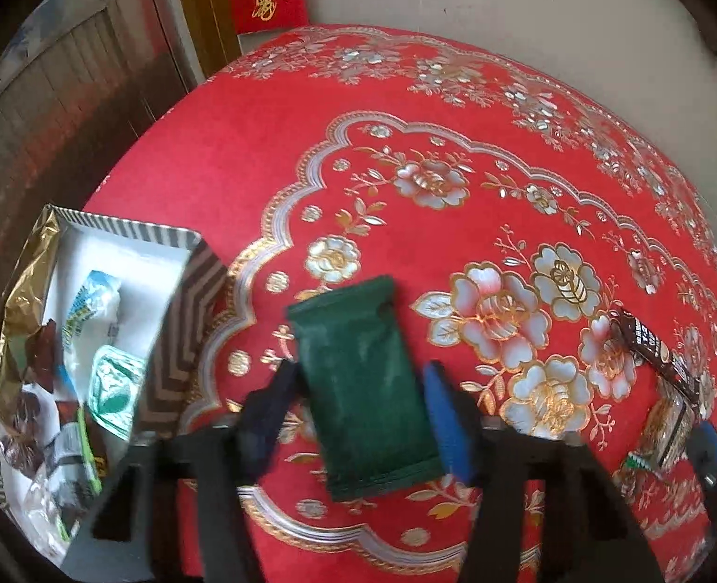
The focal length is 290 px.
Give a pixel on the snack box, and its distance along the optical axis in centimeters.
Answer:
[173, 309], 10.0 centimeters

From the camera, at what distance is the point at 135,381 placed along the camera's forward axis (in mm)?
100

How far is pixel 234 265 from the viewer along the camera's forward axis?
0.145m

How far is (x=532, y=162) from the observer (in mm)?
185

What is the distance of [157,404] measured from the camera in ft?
0.310

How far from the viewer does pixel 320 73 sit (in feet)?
0.769

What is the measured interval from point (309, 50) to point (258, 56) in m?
0.069

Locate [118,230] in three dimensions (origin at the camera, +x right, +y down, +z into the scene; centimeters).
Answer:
(-14.3, -3.7, 12.5)

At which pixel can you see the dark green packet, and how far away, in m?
(368, 384), 0.117 m

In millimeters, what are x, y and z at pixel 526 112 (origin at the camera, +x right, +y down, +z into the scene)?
(175, -187, 219)

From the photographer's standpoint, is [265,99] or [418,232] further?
[265,99]

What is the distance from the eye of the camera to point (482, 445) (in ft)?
0.224

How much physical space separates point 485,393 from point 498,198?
4.80 inches

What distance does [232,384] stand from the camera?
0.397ft

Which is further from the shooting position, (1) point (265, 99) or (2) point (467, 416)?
(1) point (265, 99)

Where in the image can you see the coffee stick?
[653, 351]

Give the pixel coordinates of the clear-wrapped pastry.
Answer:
(667, 426)

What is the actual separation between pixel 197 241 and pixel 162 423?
84 millimetres

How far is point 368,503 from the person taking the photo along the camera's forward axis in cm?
10.1

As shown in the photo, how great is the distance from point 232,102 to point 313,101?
3.39 inches

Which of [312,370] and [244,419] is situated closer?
[244,419]
